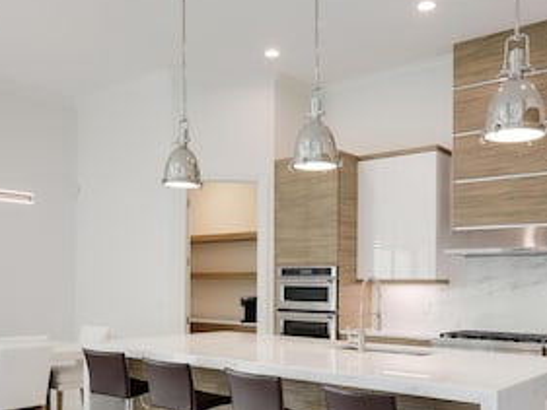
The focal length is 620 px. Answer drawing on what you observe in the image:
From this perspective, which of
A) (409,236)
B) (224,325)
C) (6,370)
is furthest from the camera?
(224,325)

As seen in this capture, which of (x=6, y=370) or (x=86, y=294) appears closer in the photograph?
(x=6, y=370)

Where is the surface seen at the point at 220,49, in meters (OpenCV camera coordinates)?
(-0.46, -1.35, 5.68)

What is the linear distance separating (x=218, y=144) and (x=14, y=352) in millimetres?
2804

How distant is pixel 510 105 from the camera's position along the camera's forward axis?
2.57m

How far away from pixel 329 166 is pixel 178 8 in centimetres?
209

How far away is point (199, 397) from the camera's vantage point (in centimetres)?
330

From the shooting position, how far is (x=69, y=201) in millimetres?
7260

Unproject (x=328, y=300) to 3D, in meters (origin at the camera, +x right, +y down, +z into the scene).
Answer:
(0.49, 0.87, 5.48)

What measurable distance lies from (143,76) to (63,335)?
3.03 metres

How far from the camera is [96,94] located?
718cm

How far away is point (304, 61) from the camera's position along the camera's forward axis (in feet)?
19.6

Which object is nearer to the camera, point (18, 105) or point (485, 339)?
point (485, 339)

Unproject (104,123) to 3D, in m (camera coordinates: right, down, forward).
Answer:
(-1.89, -0.88, 7.07)

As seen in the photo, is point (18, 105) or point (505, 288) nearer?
point (505, 288)

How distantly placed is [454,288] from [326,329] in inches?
47.4

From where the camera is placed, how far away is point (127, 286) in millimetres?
6552

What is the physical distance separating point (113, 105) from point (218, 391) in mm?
4178

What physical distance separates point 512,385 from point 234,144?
4254 millimetres

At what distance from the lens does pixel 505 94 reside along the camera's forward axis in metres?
2.60

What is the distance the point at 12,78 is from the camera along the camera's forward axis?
6.60 m

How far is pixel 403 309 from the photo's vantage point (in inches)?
225

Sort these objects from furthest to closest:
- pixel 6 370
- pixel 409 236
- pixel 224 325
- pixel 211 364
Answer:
pixel 224 325 > pixel 409 236 > pixel 6 370 > pixel 211 364
